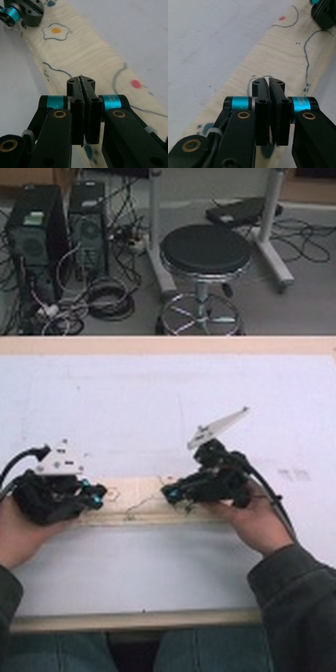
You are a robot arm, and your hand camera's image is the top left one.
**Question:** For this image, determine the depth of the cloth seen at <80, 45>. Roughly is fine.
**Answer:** 17 cm.

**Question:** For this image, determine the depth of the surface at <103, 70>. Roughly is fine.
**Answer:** 12 cm.

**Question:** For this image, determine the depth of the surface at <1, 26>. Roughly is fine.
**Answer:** 23 cm.

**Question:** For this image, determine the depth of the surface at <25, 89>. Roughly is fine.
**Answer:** 17 cm.

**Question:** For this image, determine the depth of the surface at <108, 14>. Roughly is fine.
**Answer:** 19 cm.

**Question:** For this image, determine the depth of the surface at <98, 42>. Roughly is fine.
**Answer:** 17 cm.

